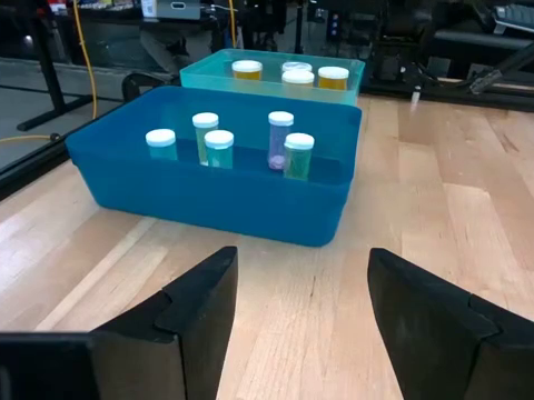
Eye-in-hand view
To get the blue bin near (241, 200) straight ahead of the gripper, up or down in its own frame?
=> Down.
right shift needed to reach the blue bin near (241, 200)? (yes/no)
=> No.
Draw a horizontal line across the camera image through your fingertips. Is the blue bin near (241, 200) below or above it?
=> Above.
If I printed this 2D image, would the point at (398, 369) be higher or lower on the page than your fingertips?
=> Lower.
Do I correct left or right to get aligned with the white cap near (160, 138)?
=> Left.
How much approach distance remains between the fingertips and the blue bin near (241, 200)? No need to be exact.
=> 7 in.
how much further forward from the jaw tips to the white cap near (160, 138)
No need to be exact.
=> 10 in.
